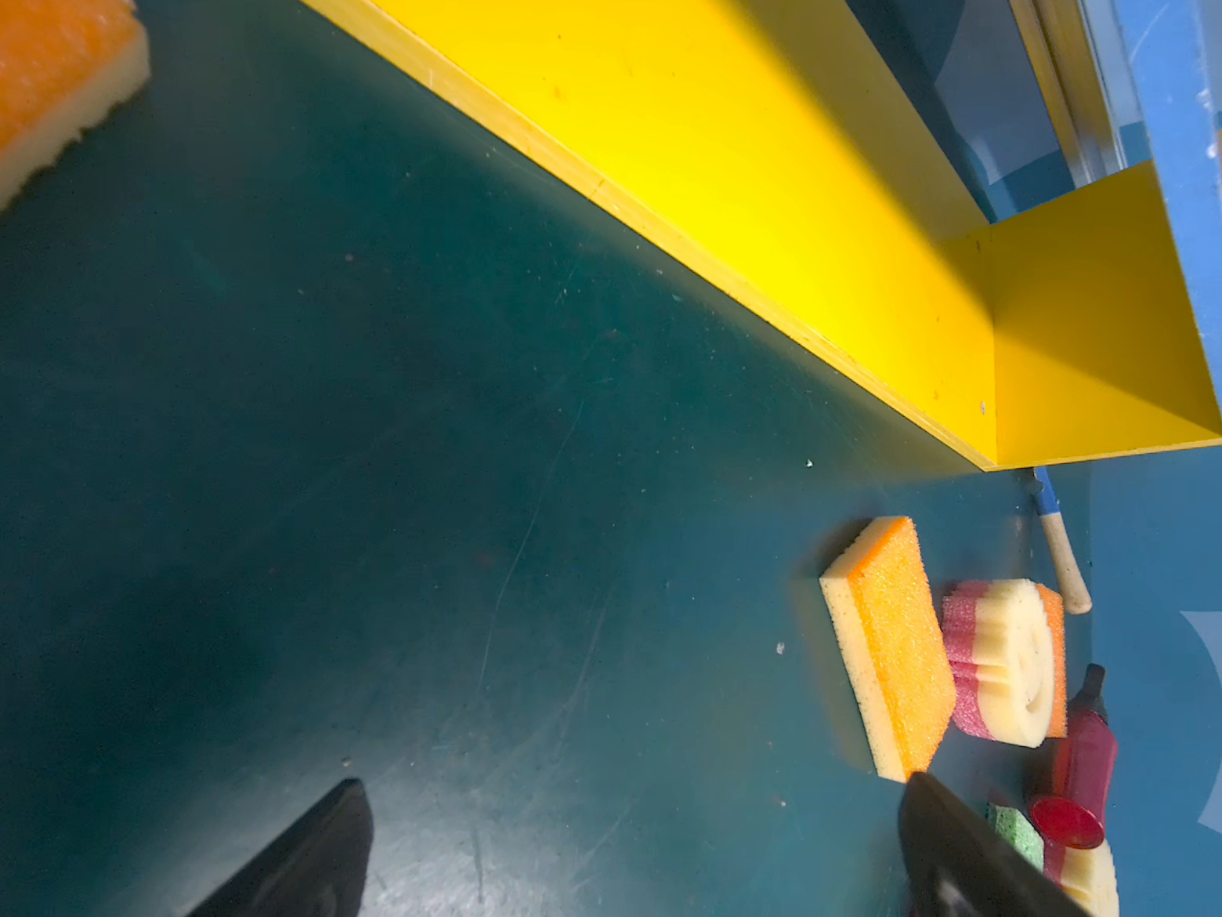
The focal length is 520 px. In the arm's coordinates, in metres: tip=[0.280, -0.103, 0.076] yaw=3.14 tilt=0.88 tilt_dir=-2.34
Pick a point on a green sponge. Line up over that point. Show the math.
Green sponge: pixel (1014, 820)
Going straight down, the gripper lands at: (468, 724)
Error right in the picture ≈ 0.399 m
Error up in the picture ≈ -0.127 m
Picture right, in the arm's axes = (cos(yaw), sin(yaw)) = (cos(3.14), sin(3.14)) = (-1.000, 0.002)
Picture up, in the arm's axes = (-sin(yaw), cos(yaw)) = (-0.002, -1.000)
Move = error right · picture right + error up · picture up = 0.399 · (-1.000, 0.002) + (-0.127) · (-0.002, -1.000) = (-0.399, 0.128) m
Goal = tip + move = (0.280, -0.103) + (-0.399, 0.128) = (-0.119, 0.025) m
Length of the move = √((-0.399)² + 0.128²) = 0.419 m
Lined up already (within 0.02 m)? 0.419 ≥ 0.02, so no
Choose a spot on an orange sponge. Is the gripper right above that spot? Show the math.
Orange sponge: pixel (877, 595)
Going straight down, the gripper lands at: (468, 724)
Error right in the picture ≈ 0.199 m
Error up in the picture ≈ 0.026 m
Picture right, in the arm's axes = (cos(yaw), sin(yaw)) = (cos(3.14), sin(3.14)) = (-1.000, 0.002)
Picture up, in the arm's axes = (-sin(yaw), cos(yaw)) = (-0.002, -1.000)
Move = error right · picture right + error up · picture up = 0.199 · (-1.000, 0.002) + 0.026 · (-0.002, -1.000) = (-0.199, -0.026) m
Goal = tip + move = (0.280, -0.103) + (-0.199, -0.026) = (0.081, -0.129) m
Length of the move = √((-0.199)² + (-0.026)²) = 0.201 m
Lined up (within 0.02 m)? 0.201 ≥ 0.02, so no
